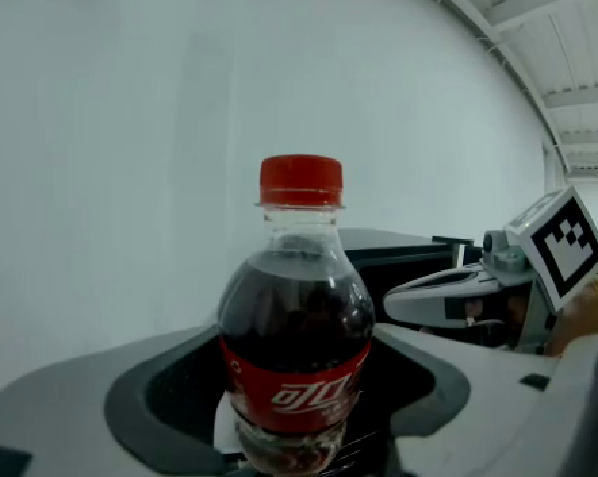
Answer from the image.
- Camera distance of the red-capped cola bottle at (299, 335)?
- 0.079 meters.
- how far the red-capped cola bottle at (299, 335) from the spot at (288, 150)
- 0.621 meters.
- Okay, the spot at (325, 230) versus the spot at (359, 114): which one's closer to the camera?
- The spot at (325, 230).
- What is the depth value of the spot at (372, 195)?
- 0.756 meters.
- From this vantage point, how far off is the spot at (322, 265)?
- 0.090 meters.
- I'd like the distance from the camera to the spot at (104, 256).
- 0.394 meters.
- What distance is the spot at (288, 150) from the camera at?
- 0.611 meters.
